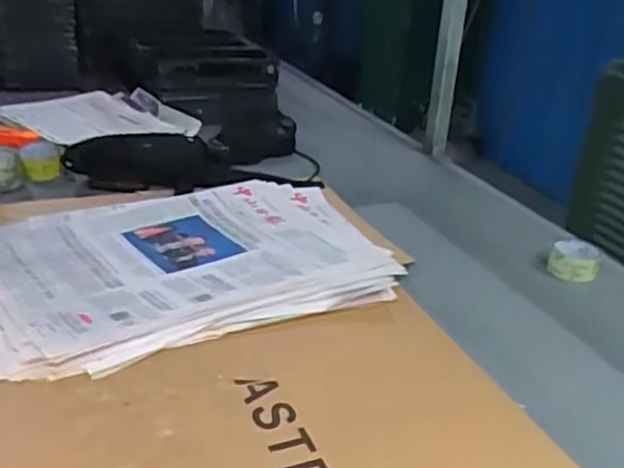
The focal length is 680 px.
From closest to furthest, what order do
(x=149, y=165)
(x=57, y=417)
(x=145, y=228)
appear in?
(x=57, y=417)
(x=145, y=228)
(x=149, y=165)

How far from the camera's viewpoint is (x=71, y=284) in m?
0.988

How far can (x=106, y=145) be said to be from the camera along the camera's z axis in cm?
131.3

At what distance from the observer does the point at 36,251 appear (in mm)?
1053

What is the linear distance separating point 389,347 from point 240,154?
707 mm

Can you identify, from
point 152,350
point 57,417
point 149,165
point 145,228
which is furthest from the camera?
point 149,165

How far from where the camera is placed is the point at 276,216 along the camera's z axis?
4.195 ft

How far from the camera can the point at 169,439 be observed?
2.432 feet

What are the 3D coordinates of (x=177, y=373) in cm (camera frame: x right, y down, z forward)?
(-16.5, 17.2, 84.3)

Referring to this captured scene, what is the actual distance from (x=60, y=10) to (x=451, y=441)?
4.564ft

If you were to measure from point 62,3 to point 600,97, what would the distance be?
4.050ft

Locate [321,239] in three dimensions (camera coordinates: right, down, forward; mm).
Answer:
(17, 9, 1189)

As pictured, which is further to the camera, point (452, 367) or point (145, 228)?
point (145, 228)

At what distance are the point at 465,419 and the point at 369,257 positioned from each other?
0.396 metres

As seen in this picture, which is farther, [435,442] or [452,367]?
[452,367]

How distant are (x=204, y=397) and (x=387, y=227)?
0.637 metres

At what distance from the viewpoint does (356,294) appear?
1035 mm

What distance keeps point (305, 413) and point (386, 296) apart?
0.923 feet

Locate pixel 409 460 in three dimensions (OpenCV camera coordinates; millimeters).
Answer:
(105, 243, 726)

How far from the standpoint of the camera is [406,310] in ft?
3.305

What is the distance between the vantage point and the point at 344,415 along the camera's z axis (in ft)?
2.616

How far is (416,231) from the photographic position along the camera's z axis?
133.0 cm

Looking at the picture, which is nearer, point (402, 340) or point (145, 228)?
point (402, 340)
